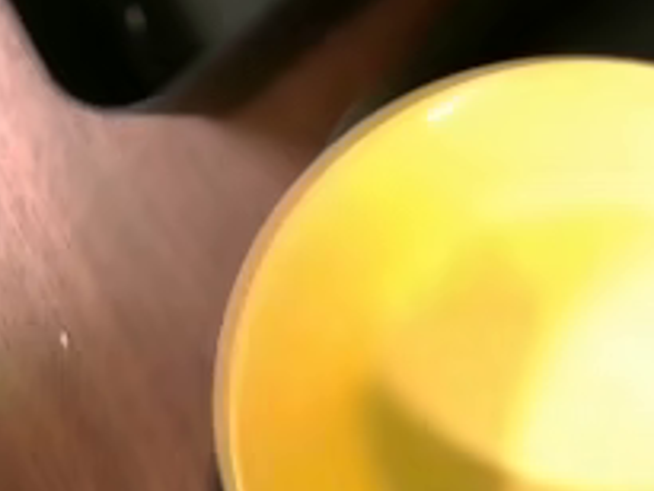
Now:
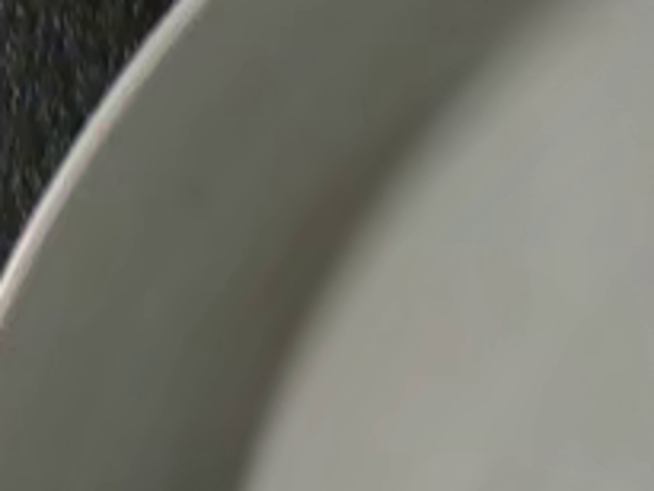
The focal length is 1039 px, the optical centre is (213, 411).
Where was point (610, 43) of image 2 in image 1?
out of view
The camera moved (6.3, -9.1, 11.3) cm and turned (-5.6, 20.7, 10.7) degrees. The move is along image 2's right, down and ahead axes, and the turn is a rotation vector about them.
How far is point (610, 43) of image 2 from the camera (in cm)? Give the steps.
Same point in image 1: out of view, so can't triangulate
Depth by eye: about 8.5 cm
